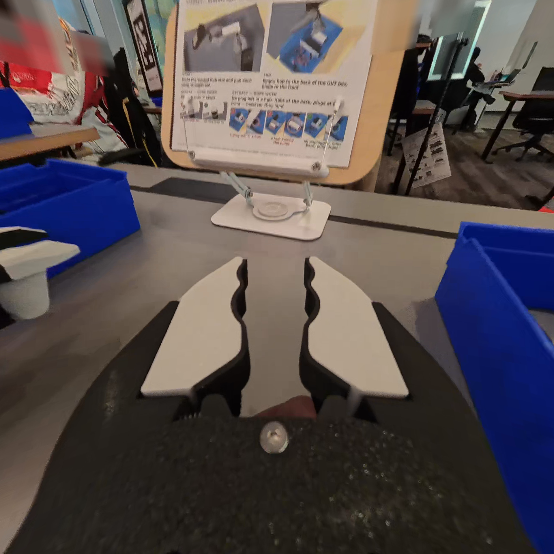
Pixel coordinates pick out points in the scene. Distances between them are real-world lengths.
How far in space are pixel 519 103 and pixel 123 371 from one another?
257.88 inches

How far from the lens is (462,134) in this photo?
4.581 meters

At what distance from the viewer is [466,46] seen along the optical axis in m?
1.281

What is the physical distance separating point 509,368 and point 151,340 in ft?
0.736

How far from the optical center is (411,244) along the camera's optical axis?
1.325ft

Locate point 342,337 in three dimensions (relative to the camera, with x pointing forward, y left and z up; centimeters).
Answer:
(7.7, -2.2, -2.0)

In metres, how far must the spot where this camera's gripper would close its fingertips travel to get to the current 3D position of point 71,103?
1.231

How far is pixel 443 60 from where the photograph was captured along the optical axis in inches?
51.70

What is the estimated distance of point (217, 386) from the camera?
67mm

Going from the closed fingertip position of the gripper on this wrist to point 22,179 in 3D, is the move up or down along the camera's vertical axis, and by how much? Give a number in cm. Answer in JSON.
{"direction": "up", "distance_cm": 16.6}

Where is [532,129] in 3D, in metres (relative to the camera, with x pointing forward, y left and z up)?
(3.143, -3.455, 1.988)

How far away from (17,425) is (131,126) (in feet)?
4.861

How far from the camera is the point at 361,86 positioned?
0.296 m

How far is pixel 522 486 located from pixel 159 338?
0.763 feet

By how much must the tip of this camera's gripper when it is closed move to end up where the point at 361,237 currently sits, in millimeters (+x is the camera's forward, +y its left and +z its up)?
(279, -154, 62)

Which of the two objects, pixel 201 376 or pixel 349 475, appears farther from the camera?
pixel 201 376

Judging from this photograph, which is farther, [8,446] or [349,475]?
[8,446]

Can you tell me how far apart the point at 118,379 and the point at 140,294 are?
0.946 ft

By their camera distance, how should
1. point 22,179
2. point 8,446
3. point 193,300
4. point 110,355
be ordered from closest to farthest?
1. point 193,300
2. point 8,446
3. point 110,355
4. point 22,179

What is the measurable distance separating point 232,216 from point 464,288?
1.308ft

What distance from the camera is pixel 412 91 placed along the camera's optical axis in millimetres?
1493

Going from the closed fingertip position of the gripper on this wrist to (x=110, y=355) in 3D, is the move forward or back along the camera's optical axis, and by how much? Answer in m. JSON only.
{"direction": "forward", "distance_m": 0.104}

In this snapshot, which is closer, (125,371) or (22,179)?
(125,371)

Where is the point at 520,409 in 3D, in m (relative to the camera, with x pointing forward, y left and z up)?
(0.149, -0.156, -0.085)

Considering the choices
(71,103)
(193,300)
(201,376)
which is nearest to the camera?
(201,376)

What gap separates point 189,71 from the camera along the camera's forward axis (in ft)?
1.149

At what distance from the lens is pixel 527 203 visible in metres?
2.216
